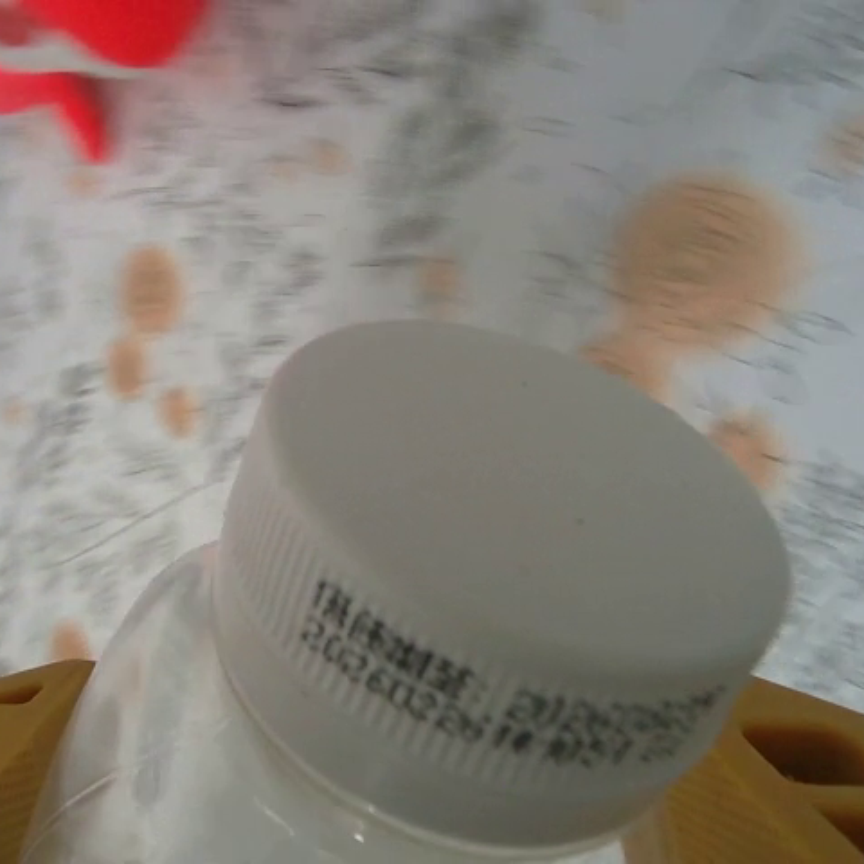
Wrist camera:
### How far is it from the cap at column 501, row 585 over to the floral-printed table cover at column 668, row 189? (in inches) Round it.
7

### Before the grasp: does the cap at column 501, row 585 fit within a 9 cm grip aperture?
yes

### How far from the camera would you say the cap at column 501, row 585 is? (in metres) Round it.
0.05

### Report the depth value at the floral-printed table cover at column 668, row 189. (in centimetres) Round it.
19

